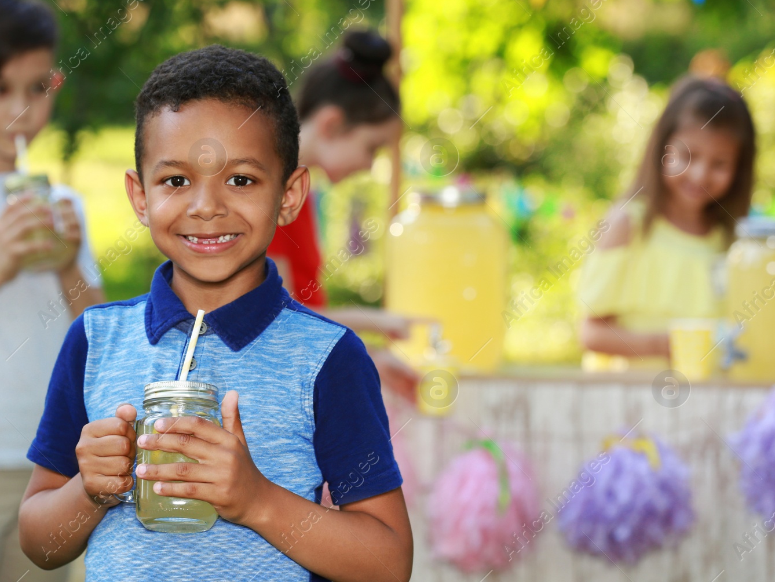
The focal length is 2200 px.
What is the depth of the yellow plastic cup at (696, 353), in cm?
377.0
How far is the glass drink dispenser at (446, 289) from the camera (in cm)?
386.1
